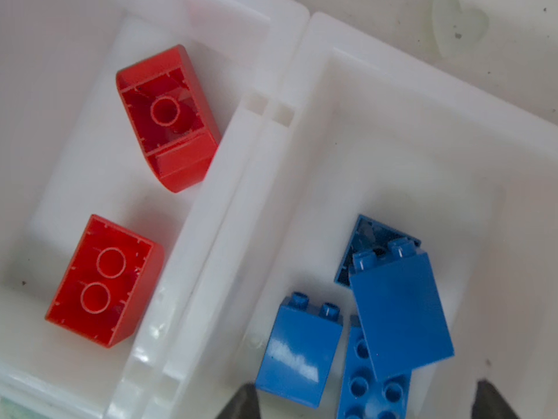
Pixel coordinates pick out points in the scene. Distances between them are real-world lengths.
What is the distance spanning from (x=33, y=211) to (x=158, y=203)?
62 millimetres

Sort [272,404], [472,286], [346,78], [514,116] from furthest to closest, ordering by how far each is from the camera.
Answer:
1. [272,404]
2. [472,286]
3. [346,78]
4. [514,116]

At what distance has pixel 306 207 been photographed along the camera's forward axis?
0.20 m

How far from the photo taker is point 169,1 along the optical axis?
159 mm

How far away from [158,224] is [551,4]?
240mm

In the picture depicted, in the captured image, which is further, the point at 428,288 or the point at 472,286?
the point at 472,286

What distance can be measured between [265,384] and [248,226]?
0.09 meters

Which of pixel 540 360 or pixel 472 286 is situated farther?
pixel 472 286

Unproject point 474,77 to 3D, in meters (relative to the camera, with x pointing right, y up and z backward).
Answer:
(0.107, 0.067, -0.191)

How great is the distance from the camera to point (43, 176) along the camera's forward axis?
22.7 centimetres

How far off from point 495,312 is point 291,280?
0.10 meters

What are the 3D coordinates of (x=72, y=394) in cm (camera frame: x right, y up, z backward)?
(-7.8, -6.7, -18.2)

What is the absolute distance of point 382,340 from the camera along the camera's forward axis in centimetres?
14.6

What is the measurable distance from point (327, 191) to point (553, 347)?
0.12 m

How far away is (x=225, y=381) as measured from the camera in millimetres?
212

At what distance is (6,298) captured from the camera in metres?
0.23

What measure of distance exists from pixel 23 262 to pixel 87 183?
1.88 inches

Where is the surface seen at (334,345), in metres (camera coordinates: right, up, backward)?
(0.028, -0.059, -0.188)

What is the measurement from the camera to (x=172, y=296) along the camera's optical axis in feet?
0.45

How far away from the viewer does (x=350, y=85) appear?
0.14 meters

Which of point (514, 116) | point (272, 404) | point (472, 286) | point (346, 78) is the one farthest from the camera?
point (272, 404)

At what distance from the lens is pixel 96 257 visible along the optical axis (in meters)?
0.20

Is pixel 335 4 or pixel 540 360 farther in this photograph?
pixel 335 4
